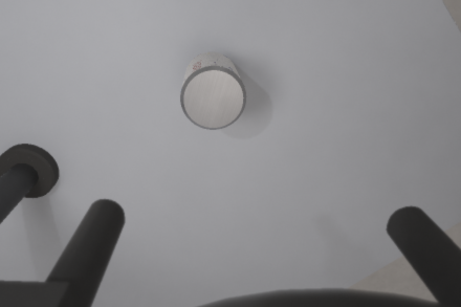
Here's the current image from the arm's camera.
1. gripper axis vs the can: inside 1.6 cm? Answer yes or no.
No.
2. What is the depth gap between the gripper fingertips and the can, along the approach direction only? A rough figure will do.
24 cm.
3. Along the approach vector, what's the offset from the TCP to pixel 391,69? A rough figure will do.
36 cm.
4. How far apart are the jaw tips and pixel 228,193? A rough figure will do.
41 cm.
